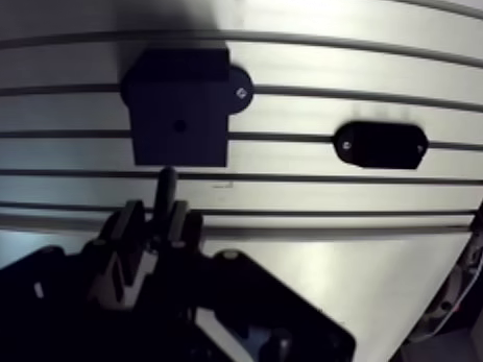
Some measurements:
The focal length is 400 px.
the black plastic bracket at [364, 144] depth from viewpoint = 37.0 cm.
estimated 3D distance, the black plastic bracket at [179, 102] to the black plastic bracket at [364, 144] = 18.8 cm.
